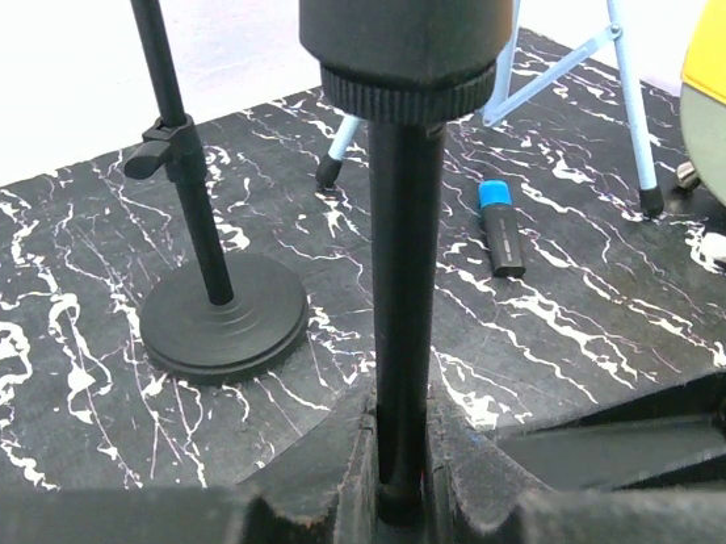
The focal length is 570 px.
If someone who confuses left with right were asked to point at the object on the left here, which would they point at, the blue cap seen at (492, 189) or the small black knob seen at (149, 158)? The blue cap
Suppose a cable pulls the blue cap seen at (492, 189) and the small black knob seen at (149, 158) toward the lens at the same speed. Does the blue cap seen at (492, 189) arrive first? No
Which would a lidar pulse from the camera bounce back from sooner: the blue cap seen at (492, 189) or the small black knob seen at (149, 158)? The small black knob
